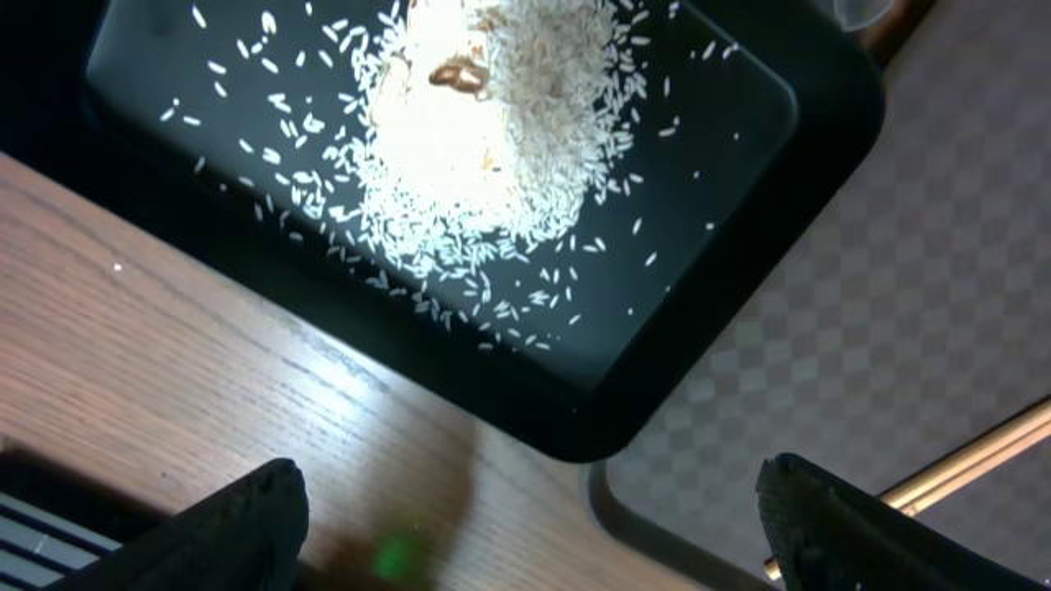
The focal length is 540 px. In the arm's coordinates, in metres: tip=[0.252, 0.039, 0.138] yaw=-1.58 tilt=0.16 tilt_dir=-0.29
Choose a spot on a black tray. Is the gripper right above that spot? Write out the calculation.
Black tray: at (779, 105)
Where the gripper would land: (513, 273)
Error right in the picture ≈ 0.107 m
Error up in the picture ≈ 0.072 m
Picture right, in the arm's axes = (cos(yaw), sin(yaw)) = (cos(-1.58), sin(-1.58)) = (-0.009, -1.000)
Picture up, in the arm's axes = (-sin(yaw), cos(yaw)) = (1.000, -0.009)
Move = error right × picture right + error up × picture up = 0.107 × (-0.009, -1.000) + 0.072 × (1.000, -0.009) = (0.071, -0.108) m
New position = tip + move = (0.252, 0.039) + (0.071, -0.108) = (0.323, -0.069) m
Length of the move = √(0.071² + (-0.108)²) = 0.129 m
Lined up (within 0.02 m)? 0.129 ≥ 0.02, so no
